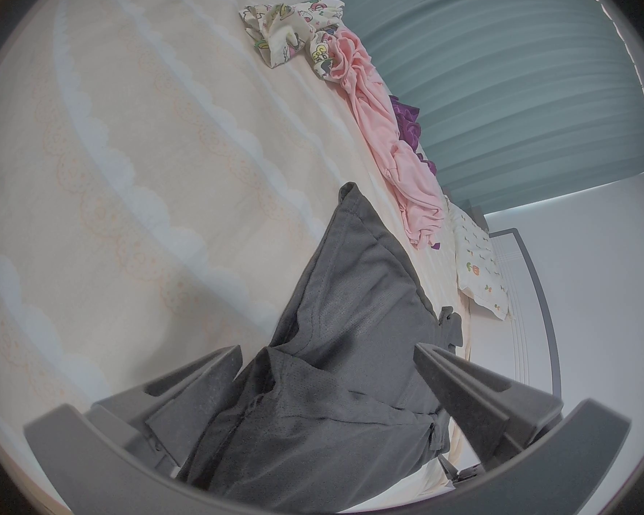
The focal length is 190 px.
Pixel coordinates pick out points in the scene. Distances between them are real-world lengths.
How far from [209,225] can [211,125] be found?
7.0 cm

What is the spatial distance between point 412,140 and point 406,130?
0.023 metres

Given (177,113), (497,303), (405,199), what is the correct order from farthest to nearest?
(497,303)
(405,199)
(177,113)

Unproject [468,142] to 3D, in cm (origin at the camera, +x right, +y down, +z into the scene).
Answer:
(104.4, -82.6, 99.6)

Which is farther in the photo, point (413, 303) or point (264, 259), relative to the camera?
point (413, 303)

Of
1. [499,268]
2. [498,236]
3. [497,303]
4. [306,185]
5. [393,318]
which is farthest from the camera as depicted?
[498,236]

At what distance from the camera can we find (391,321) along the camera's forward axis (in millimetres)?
199

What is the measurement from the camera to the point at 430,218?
0.981ft

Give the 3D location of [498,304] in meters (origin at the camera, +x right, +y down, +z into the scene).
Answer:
(0.836, 0.226, 0.671)

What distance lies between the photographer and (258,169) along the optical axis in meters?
0.119

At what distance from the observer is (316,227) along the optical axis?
0.147m

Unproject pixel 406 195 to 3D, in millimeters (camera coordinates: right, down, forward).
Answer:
(138, -102, 284)

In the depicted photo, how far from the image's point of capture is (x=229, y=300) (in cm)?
9.3

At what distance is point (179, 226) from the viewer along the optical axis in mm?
80

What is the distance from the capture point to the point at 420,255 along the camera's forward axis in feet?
1.157

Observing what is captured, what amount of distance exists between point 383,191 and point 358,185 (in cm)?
7.4

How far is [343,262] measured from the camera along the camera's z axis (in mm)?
155

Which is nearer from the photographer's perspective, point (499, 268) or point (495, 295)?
point (495, 295)

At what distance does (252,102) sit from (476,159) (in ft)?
5.364

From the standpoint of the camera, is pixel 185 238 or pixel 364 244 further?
pixel 364 244

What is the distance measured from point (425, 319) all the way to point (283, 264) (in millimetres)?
268

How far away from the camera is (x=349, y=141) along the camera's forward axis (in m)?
0.220

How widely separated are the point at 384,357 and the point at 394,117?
0.395 meters
